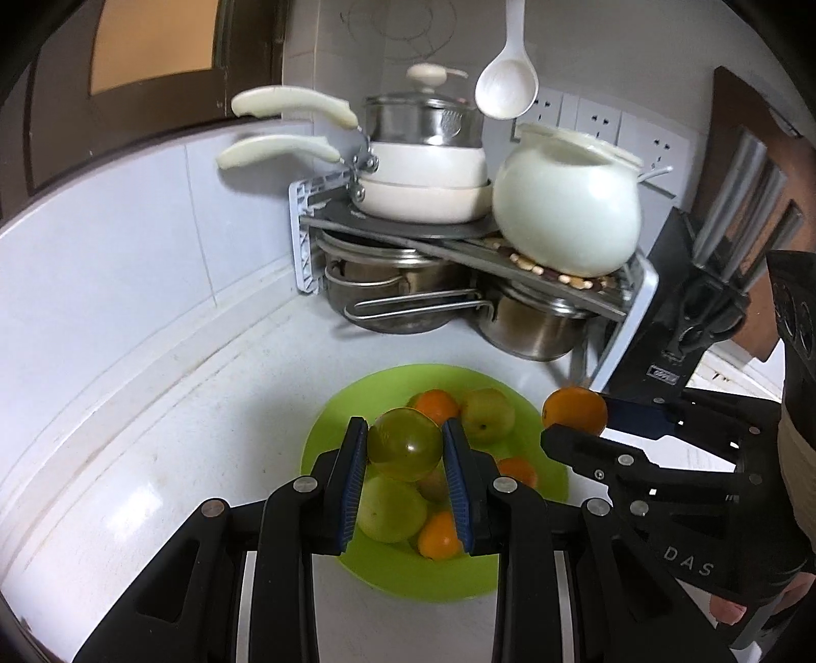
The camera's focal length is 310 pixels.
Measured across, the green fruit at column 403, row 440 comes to 2.8 cm.
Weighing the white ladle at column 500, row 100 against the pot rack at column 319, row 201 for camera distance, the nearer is the white ladle.
